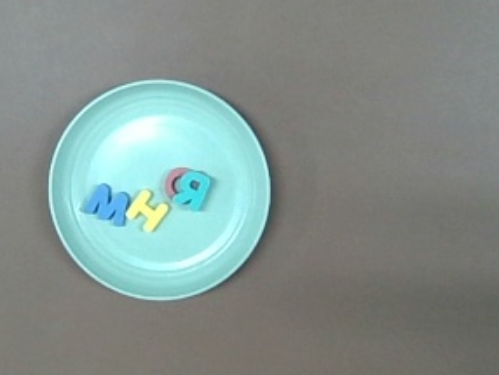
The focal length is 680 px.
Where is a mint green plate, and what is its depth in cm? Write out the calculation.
Pixel: (150, 128)
Edges: (49, 190), (269, 190)
Size in the image = 269 − 49 = 220 px
Physical size ≈ 19.9 cm
Distance = focal length × physical size / size in the image = 680 × 19.9 / 220 = 61.5 cm
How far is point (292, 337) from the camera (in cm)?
64.0
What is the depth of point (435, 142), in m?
0.616
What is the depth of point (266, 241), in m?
0.632
